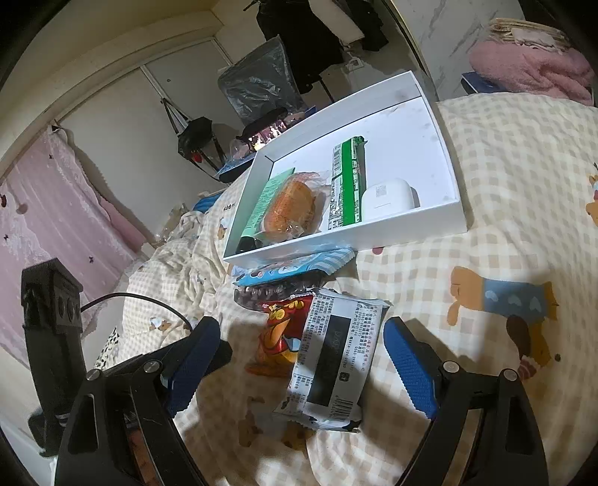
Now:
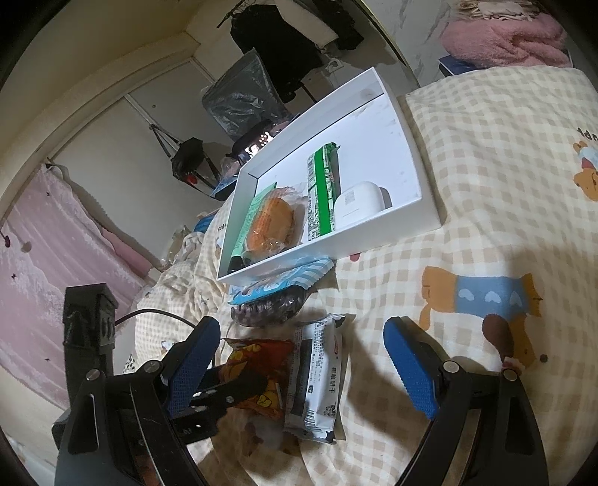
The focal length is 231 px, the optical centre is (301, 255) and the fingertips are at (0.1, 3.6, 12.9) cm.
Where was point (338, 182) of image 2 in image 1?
[364, 175]
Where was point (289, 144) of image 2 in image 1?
[312, 132]
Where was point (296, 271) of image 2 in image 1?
[316, 257]
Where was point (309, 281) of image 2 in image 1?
[332, 267]
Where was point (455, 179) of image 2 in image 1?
[487, 189]
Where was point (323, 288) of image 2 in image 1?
[342, 277]
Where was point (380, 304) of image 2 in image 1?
[406, 299]
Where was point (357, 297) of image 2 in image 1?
[380, 289]
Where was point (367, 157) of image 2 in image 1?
[397, 155]
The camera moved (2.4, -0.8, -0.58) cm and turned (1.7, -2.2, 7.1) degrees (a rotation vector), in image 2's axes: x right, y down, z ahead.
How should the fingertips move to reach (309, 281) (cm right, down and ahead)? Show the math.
Same point in image 1: (332, 267)
Lens distortion: small
Corrected for the turn = (332, 267) rotated by (-1.7, 2.2, -7.1) degrees = (343, 269)
Disparity in x = 343 − 309 = 34 px
Pixels from centre = 343 − 301 = 42 px
Depth = (focal length × move right − pixels from centre × move ahead) ÷ disparity = (231 × 2.4 − 42 × (-0.58)) ÷ 34 = (554.4 − (-24.36)) ÷ 34 = 578.76 ÷ 34 = 17.0 cm
Right of the camera = (x − centre x) × depth ÷ focal length = (309 − 301) × 17.0 ÷ 231 = 0.6 cm
Down from the camera = (y − centre y) × depth ÷ focal length = (281 − 255) × 17.0 ÷ 231 = 1.9 cm
From the fingertips = (right, down, depth) − fingertips = (0.6, 1.9, 17.0) − (0.1, 3.6, 12.9) = (0.5, -1.7, 4.1) cm
Between the fingers? no
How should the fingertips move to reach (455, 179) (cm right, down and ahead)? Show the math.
Same point in image 1: (487, 189)
Lens distortion: too large to triangulate
Estimated depth ≈ 11.1 cm
Right of the camera ≈ 9.3 cm
Down from the camera ≈ -4.6 cm
From the fingertips = (right, down, depth) − fingertips = (9.3, -4.6, 11.1) − (0.1, 3.6, 12.9) = (9.2, -8.2, -1.8) cm
Between the fingers? no
